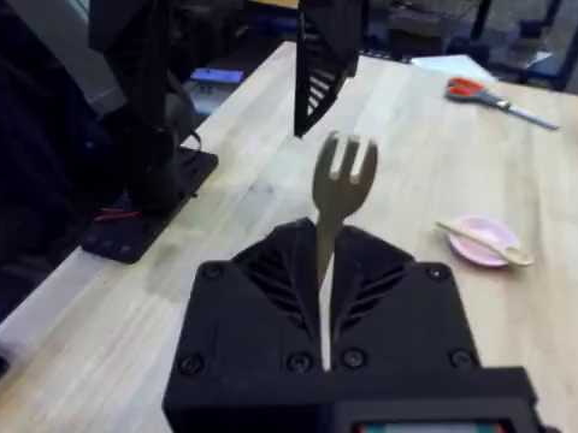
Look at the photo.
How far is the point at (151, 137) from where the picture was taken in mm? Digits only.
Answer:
439
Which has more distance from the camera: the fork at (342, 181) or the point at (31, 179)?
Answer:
point at (31, 179)
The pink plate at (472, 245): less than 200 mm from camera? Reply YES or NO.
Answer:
NO
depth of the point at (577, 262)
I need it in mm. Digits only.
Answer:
478
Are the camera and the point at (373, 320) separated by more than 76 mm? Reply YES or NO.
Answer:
YES
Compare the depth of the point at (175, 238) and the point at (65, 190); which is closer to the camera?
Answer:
point at (175, 238)
